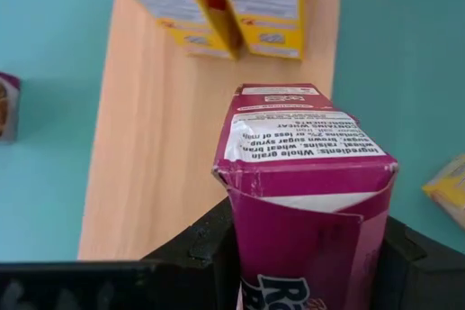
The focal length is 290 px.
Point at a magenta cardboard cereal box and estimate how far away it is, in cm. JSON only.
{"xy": [305, 180], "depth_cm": 6.0}
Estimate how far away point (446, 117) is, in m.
0.27
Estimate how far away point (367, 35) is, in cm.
28.4
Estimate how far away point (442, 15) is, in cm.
27.9
